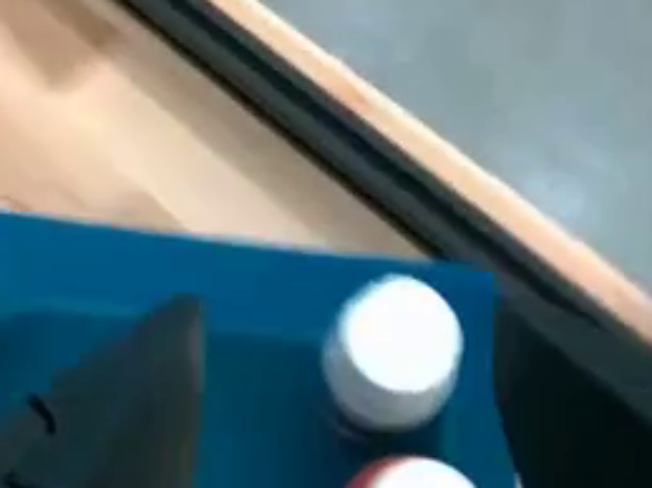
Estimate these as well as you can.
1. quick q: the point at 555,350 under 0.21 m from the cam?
Yes
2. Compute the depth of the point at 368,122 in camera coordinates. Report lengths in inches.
I'd estimate 12 in.
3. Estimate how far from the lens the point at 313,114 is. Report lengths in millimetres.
Estimated at 312 mm.
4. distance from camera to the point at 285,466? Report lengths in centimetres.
About 28 cm from the camera.
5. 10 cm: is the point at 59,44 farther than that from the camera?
Yes
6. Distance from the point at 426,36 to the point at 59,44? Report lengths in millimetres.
The distance is about 1081 mm.
